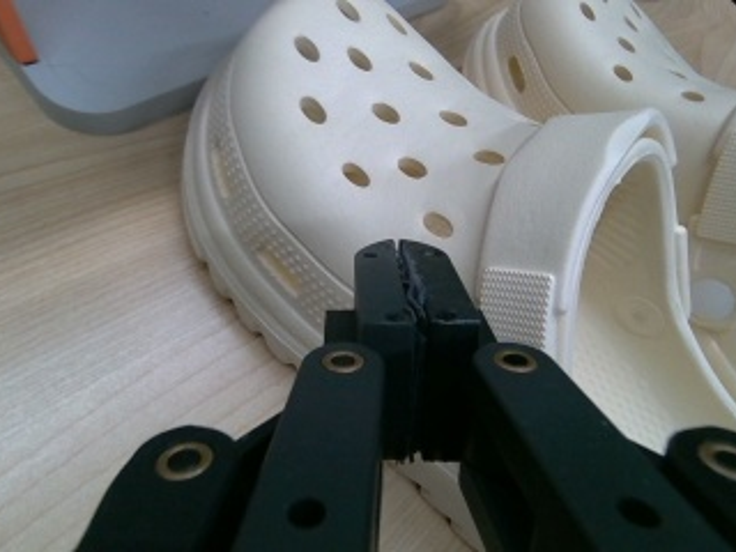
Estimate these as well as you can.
Query: Which is further into the scene, pixel 624,58 or pixel 261,244?
Result: pixel 624,58
Query: Pixel 104,157 to pixel 58,261, how far (millimeters)? No need to be exact. Just the number.
Result: 45
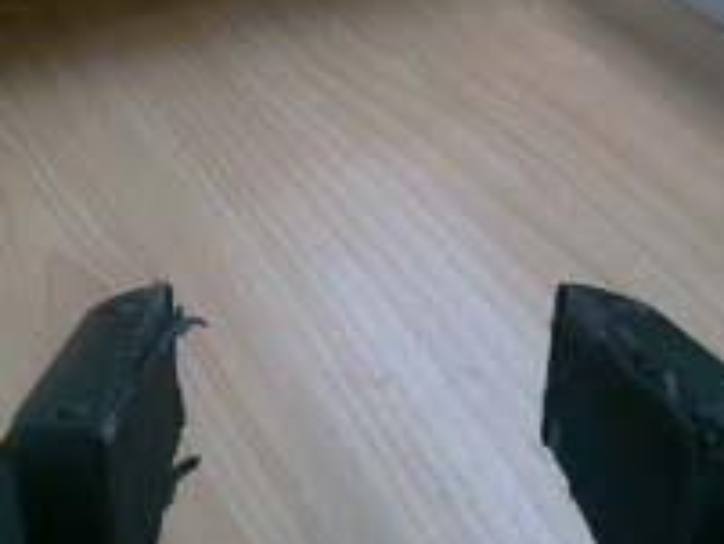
Query: Which is further into the scene, pixel 149,398 or pixel 171,84?
Result: pixel 171,84
Query: Pixel 462,232 to pixel 491,138, how far (millimeters)? No need to be exact. Just the number.
Result: 36
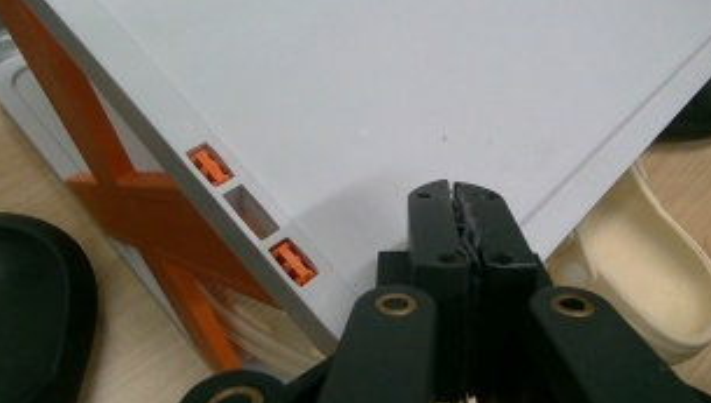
Query: Which is further into the scene, pixel 649,64 or pixel 604,359?
Result: pixel 649,64
Query: Pixel 649,64 to pixel 203,343, how far (millimeters)? No need to be exact. Just the number.
Result: 199
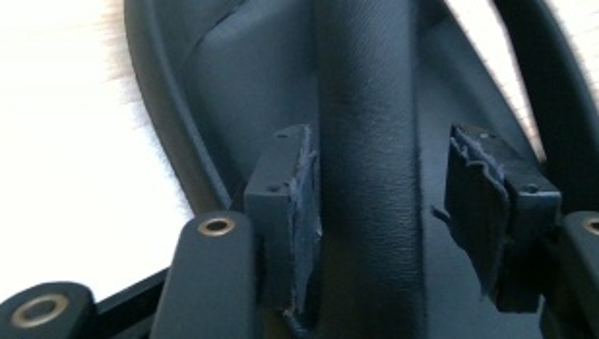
Query: Which is further into the scene, pixel 518,88 or pixel 243,43?
Result: pixel 518,88
Query: Pixel 80,210 to pixel 243,43, how far (millimeters)? No need to be exact. Just the number.
Result: 69
